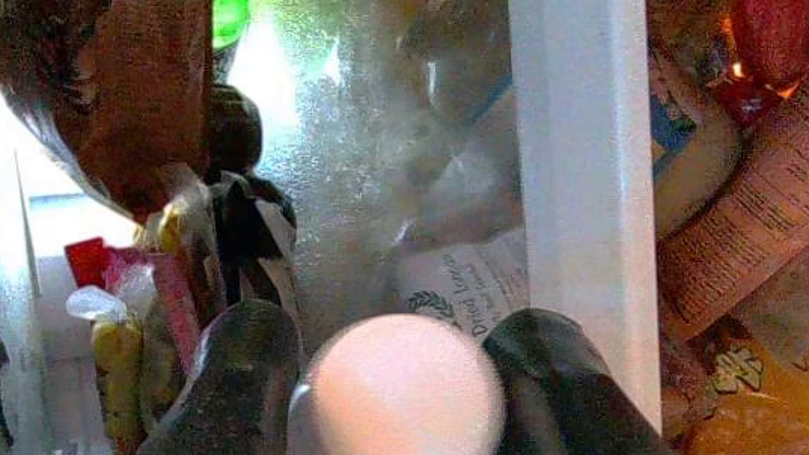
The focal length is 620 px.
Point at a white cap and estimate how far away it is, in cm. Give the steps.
Pixel: (406, 389)
Edge pixels: (323, 448), (496, 378)
Size in pixels = √((496 − 323)² + (448 − 378)²) = 187 px
True size ≈ 2.7 cm
Distance = focal length × true size / size in pixels = 620 × 2.7 / 187 = 9.0 cm
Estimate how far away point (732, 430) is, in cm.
25.6
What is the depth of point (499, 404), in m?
0.09
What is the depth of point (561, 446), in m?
0.07
